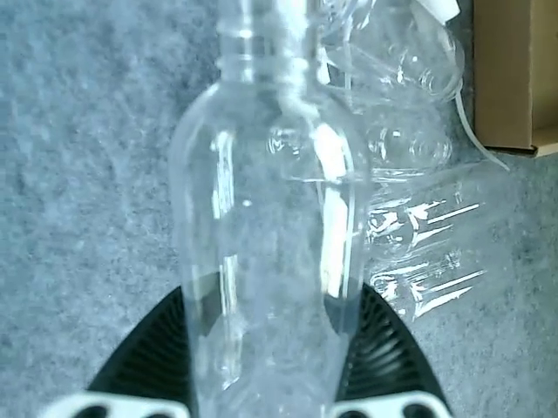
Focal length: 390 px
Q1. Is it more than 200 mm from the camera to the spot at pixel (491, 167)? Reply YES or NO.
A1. YES

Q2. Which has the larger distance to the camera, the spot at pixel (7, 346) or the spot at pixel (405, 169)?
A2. The spot at pixel (405, 169)

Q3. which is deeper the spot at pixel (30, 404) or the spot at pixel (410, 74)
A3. The spot at pixel (410, 74)

